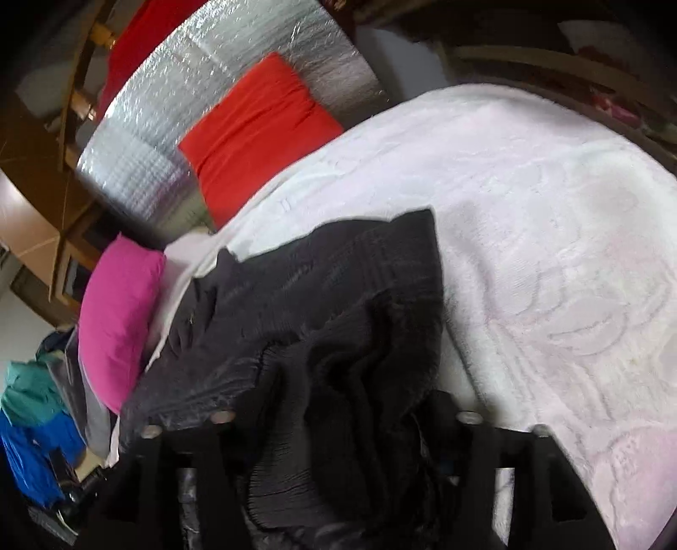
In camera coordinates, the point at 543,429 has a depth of 6 cm.
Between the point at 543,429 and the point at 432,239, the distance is 11 cm.
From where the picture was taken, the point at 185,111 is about 53 cm away.
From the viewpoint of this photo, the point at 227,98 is 52 cm away.
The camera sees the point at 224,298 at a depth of 27 cm.
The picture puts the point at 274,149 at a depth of 52 cm.
